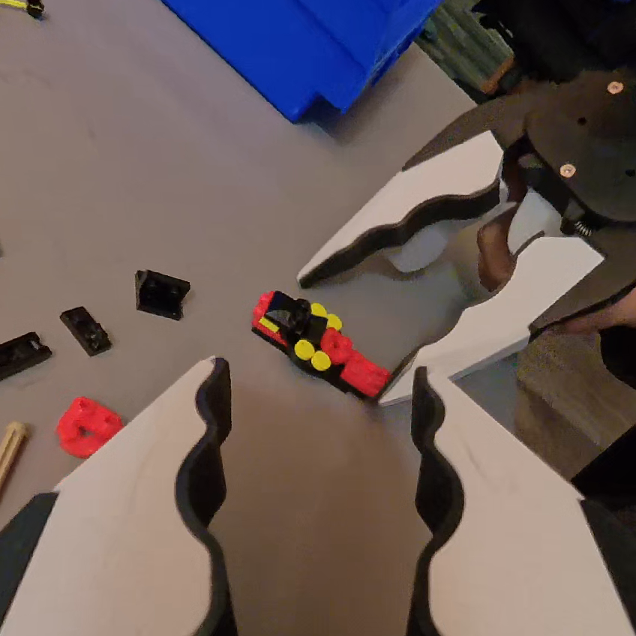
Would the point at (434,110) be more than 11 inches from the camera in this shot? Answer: yes
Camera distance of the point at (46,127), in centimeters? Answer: Approximately 24.7 centimeters.
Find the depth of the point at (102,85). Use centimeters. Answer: The camera is 28.2 centimeters from the point at (102,85).
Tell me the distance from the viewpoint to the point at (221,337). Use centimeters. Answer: That's 23.4 centimeters.
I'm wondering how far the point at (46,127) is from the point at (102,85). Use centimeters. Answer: Estimated: 4.5 centimeters.
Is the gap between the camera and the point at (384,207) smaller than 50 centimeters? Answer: yes
